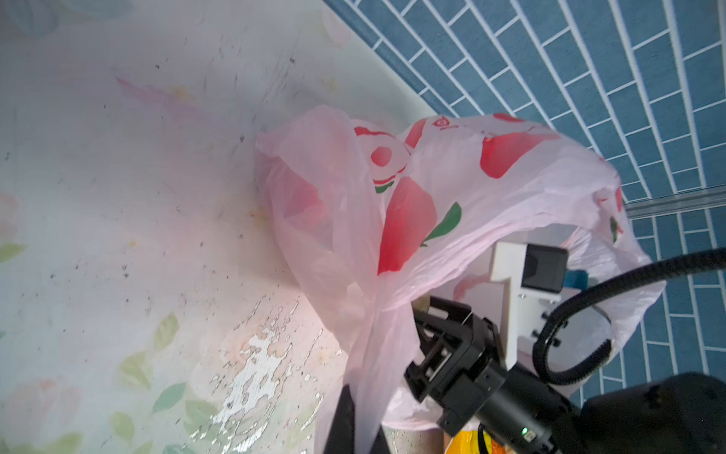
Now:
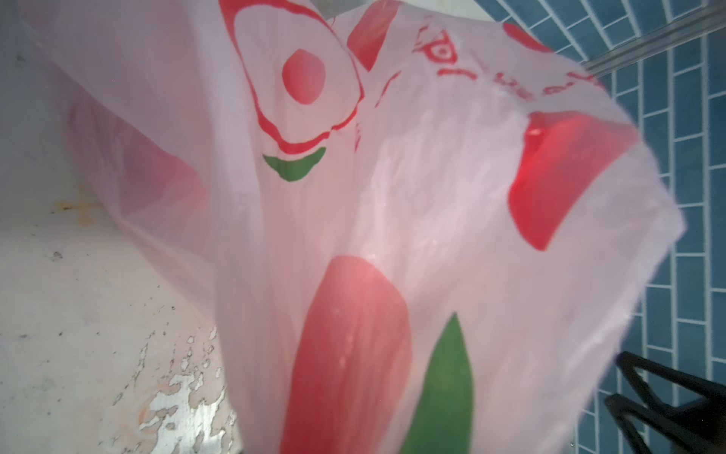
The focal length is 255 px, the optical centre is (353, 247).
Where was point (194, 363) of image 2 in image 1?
[277, 325]
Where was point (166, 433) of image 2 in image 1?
[250, 363]
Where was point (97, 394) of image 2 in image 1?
[229, 319]
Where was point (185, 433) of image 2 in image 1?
[259, 371]
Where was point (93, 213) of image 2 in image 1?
[262, 221]
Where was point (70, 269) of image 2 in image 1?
[243, 245]
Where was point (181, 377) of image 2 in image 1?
[269, 330]
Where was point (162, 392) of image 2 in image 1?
[257, 335]
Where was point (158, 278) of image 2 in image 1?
[277, 265]
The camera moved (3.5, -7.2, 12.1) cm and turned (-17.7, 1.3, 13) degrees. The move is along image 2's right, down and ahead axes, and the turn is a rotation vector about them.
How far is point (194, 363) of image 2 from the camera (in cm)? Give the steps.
Same point in image 1: (277, 325)
Lens distortion: small, but non-square pixels can throw off triangulation
Depth by eye ≈ 19.2 cm
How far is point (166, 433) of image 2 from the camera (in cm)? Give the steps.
Same point in image 1: (250, 363)
Lens distortion: small, but non-square pixels can throw off triangulation
Depth by eye ≈ 18.1 cm
